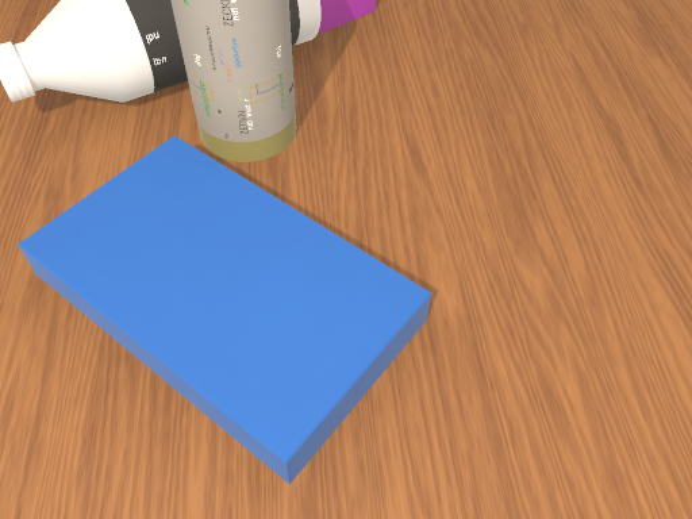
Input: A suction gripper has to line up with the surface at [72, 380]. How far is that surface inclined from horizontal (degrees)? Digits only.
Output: 0
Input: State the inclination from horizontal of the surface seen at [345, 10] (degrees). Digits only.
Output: 90
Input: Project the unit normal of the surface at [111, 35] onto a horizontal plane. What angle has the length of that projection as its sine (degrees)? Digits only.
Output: 53
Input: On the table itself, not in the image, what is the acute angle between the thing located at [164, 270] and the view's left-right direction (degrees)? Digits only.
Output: 38
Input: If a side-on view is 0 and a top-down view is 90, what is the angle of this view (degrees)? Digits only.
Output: 52
